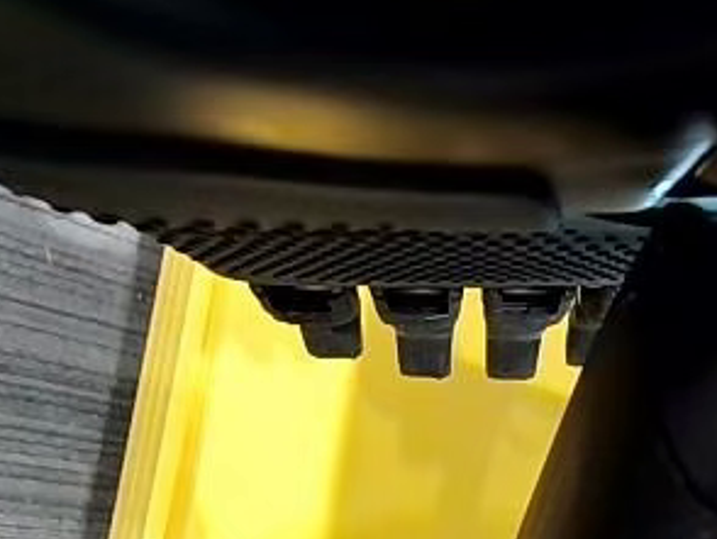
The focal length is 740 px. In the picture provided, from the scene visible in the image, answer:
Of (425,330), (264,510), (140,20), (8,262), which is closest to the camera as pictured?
(140,20)

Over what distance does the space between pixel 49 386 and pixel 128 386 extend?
5.2cm

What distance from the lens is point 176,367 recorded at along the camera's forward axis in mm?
416

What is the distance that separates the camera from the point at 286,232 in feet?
0.29

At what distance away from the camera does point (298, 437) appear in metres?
0.44

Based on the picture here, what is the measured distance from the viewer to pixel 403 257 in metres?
0.10

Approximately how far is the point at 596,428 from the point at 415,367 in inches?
5.30

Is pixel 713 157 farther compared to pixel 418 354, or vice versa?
pixel 418 354

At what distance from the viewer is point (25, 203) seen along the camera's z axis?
0.56 m

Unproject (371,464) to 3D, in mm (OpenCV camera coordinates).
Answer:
(7, 124, 460)

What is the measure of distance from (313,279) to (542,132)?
5.8 cm

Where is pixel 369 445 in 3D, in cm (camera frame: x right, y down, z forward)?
(0.6, 11.1, 46.1)

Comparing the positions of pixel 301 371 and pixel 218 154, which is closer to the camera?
pixel 218 154

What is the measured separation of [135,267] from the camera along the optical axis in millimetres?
601

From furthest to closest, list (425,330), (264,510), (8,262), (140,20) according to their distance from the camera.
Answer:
(8,262)
(264,510)
(425,330)
(140,20)

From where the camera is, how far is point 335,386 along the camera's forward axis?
45.5 centimetres

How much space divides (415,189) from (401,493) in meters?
0.43

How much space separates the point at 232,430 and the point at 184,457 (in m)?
0.03

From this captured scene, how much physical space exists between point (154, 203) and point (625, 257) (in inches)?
2.18

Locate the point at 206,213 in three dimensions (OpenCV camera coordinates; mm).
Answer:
(-15, -5, 81)

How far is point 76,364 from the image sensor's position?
57.1 cm

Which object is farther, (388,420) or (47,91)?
(388,420)

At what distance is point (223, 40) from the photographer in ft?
0.19
